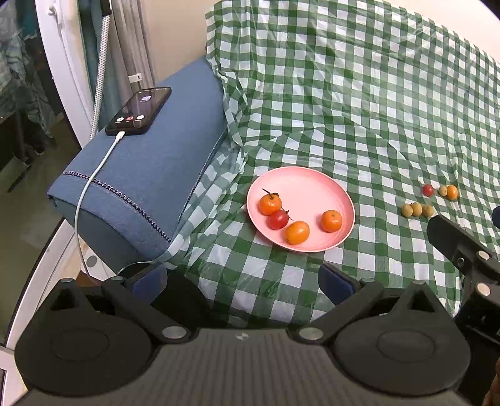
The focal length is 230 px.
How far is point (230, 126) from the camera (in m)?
0.492
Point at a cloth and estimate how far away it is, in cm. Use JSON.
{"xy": [365, 93], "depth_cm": 56.7}
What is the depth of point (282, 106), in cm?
62.5
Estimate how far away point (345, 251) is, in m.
0.365
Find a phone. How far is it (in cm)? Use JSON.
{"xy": [134, 119], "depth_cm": 32.2}
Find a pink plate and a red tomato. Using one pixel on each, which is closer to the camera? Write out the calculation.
Pink plate: at (294, 184), depth ≈ 45.5 cm
Red tomato: at (278, 219), depth ≈ 38.0 cm
Compare the depths: 38.0 < 45.5
Closer: red tomato
